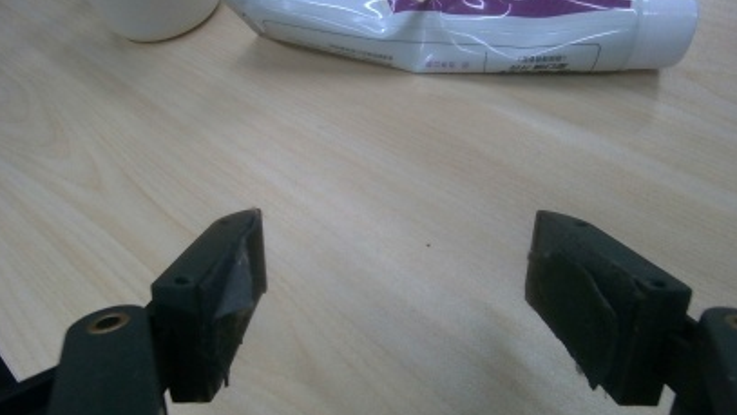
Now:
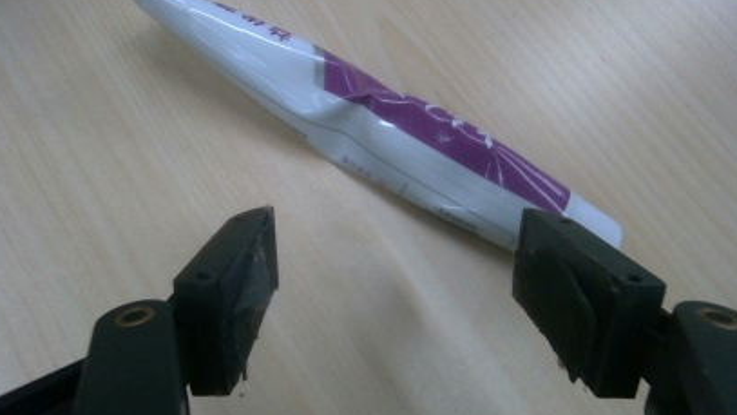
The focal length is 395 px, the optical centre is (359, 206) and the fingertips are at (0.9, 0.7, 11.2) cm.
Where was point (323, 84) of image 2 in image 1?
[389, 7]
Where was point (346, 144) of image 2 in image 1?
[425, 48]
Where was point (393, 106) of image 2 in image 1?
out of view
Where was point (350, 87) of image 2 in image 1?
[412, 0]
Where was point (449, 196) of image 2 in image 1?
[526, 45]
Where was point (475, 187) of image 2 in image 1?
[541, 27]
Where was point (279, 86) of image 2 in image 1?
[355, 24]
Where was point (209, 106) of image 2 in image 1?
[307, 76]
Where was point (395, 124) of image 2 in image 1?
[457, 11]
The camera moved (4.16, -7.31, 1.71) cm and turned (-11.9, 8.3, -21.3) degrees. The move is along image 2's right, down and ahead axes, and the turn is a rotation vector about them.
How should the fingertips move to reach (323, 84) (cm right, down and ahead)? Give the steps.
Match in image 1: (389, 7)
Lens distortion: small
Corrected for the turn = (389, 7) rotated by (11.9, -8.3, 21.3) degrees = (428, -86)
Parallax in y = -86 - 84 = -170 px
Pixels from centre = -86 - 206 = -292 px
Depth = (focal length × move down - pixels from centre × move ahead) / parallax = (395 × (-7.31) - (-292) × 1.71) / (-170) = (-2887.45 - (-499.32)) / (-170) = -2388.13 / (-170) = 14.0 cm
Right of the camera = (x - centre x) × depth / focal length = (323 - 359) × 14.0 / 395 = -1.3 cm
Down from the camera = (y - centre y) × depth / focal length = (84 - 206) × 14.0 / 395 = -4.3 cm
Offset = (right, down, depth) - fingertips = (-1.3, -4.3, 14.0) - (0.9, 0.7, 11.2) = (-2.2, -5.0, 2.8) cm
Is that point where the fingertips would close? no
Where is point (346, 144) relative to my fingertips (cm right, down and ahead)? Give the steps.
Match in image 1: (425, 48)
Lens distortion: small
Corrected for the turn = (425, 48) rotated by (11.9, -8.3, 21.3) degrees = (445, -21)
Parallax in y = -21 - 144 = -165 px
Pixels from centre = -21 - 206 = -227 px
Depth = (focal length × move down - pixels from centre × move ahead) / parallax = (395 × (-7.31) - (-227) × 1.71) / (-165) = (-2887.45 - (-388.17)) / (-165) = -2499.28 / (-165) = 15.1 cm
Right of the camera = (x - centre x) × depth / focal length = (346 - 359) × 15.1 / 395 = -0.5 cm
Down from the camera = (y - centre y) × depth / focal length = (144 - 206) × 15.1 / 395 = -2.4 cm
Offset = (right, down, depth) - fingertips = (-0.5, -2.4, 15.1) - (0.9, 0.7, 11.2) = (-1.4, -3.1, 3.9) cm
Is that point where the fingertips would close? no
